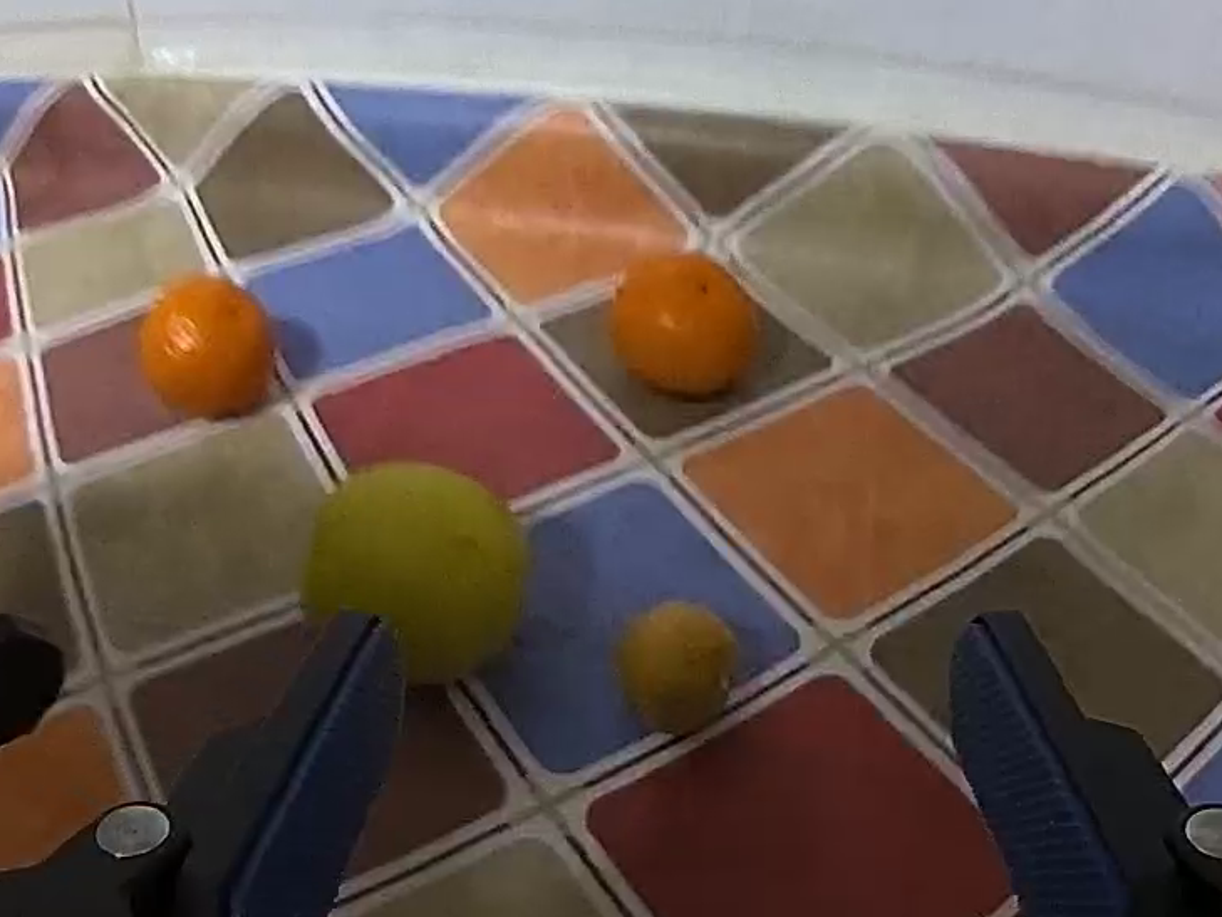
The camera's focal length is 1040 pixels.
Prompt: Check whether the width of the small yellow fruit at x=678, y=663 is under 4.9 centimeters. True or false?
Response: True.

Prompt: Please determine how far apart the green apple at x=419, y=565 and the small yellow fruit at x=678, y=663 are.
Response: In the real scene, the green apple at x=419, y=565 and the small yellow fruit at x=678, y=663 are separated by 5.7 centimeters, point to point.

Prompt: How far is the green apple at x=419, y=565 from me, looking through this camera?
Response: The green apple at x=419, y=565 appears at a camera distance of 20.7 centimeters.

